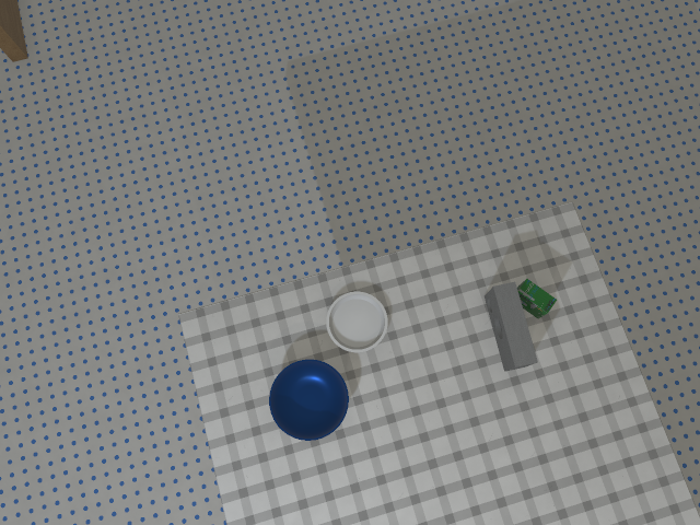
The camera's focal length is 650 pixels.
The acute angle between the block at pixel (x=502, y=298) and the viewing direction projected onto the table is 12 degrees.
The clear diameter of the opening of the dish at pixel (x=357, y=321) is 96 millimetres.
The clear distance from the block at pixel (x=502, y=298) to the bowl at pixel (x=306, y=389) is 269 millimetres.
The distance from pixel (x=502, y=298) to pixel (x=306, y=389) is 361 millimetres.
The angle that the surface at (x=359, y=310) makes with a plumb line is 90 degrees.
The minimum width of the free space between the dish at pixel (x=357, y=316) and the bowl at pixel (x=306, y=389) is 42 millimetres.
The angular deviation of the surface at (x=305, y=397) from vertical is 90 degrees.
